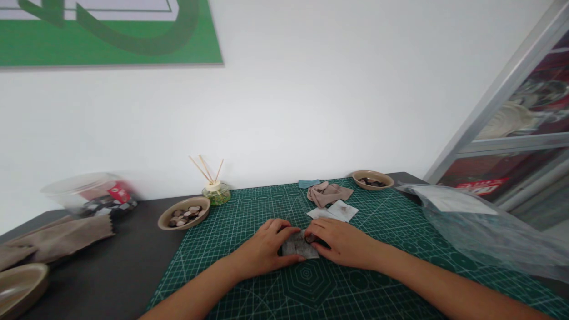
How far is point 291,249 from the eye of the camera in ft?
0.911

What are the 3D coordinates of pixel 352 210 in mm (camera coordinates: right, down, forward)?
(178, 176, 376)

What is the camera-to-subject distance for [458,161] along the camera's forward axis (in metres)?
0.917

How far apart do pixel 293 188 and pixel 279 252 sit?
23.5 cm

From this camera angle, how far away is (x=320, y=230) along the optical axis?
0.873ft

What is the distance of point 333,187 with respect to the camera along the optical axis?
0.429m

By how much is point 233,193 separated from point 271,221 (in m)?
0.208

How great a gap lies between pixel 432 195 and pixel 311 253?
36.3cm

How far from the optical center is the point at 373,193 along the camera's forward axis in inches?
17.18

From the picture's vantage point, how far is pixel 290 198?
1.406 ft

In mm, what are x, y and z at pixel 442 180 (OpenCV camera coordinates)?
(882, 154, 805)

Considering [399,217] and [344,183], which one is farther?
[344,183]

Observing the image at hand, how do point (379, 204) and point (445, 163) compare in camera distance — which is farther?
point (445, 163)

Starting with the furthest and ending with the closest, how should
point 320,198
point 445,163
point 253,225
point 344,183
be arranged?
1. point 445,163
2. point 344,183
3. point 320,198
4. point 253,225

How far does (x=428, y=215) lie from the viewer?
1.116 feet

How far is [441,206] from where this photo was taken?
1.093 ft

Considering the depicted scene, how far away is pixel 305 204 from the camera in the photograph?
400mm

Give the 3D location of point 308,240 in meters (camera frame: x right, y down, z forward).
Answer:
(0.049, 0.219, 0.288)

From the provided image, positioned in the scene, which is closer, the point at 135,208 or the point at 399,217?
the point at 399,217

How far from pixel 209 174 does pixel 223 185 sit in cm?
5.9

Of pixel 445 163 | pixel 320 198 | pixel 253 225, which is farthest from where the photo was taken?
pixel 445 163

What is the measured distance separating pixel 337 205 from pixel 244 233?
250mm

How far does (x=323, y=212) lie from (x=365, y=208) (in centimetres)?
11.6
